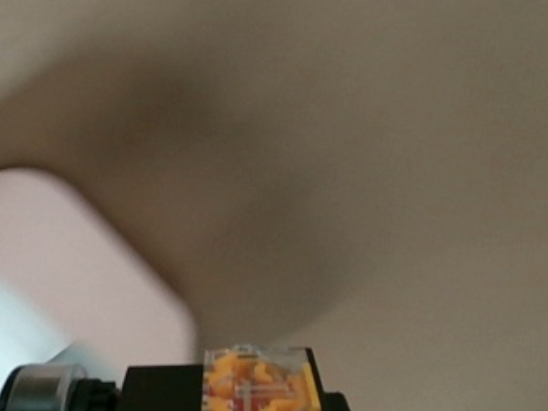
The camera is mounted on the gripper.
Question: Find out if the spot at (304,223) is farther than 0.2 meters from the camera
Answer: Yes.

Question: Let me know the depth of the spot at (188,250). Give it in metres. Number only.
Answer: 0.437

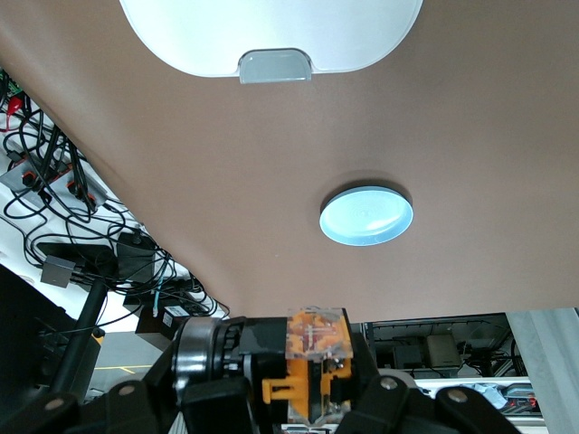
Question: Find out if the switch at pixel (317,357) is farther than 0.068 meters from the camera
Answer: Yes.

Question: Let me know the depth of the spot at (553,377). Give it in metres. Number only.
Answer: 1.723

